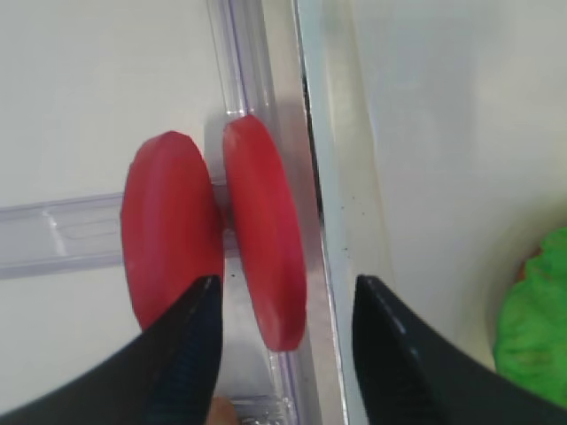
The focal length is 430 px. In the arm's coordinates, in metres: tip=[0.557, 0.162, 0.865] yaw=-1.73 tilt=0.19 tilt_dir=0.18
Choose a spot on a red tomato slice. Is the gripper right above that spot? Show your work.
Red tomato slice: pixel (268, 236)
Where the gripper would land: (288, 290)
Error right in the picture: about -0.005 m
Error up in the picture: about 0.014 m
Picture right, in the arm's axes = (cos(yaw), sin(yaw)) = (cos(-1.73), sin(-1.73)) = (-0.159, -0.987)
Picture up, in the arm's axes = (-sin(yaw), cos(yaw)) = (0.987, -0.159)
Move = error right * picture right + error up * picture up = -0.005 * (-0.159, -0.987) + 0.014 * (0.987, -0.159) = (0.015, 0.003) m
New position = tip + move = (0.557, 0.162) + (0.015, 0.003) = (0.572, 0.165) m
Distance to move = sqrt(0.015^2 + 0.003^2) = 0.015 m
Lined up (within 0.02 m)? 0.015 < 0.02, so yes
